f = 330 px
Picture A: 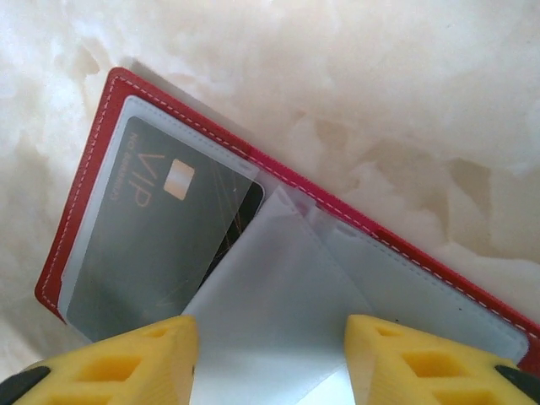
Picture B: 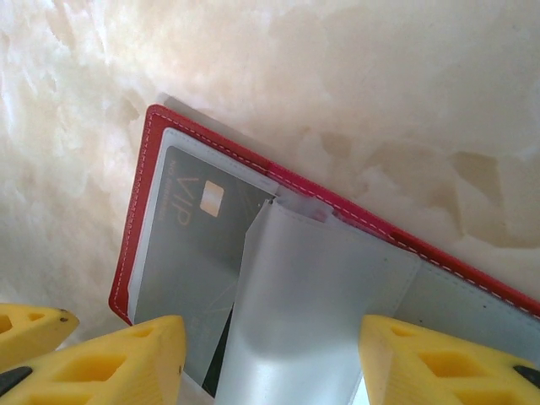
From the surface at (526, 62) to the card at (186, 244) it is 113mm.
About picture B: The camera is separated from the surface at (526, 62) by 72mm.
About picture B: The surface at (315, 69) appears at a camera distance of 97mm.
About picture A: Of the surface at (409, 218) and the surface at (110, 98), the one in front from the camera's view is the surface at (409, 218).
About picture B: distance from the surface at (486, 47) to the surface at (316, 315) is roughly 81mm
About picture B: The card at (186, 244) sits 126mm from the camera.
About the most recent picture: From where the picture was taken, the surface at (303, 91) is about 100mm away.
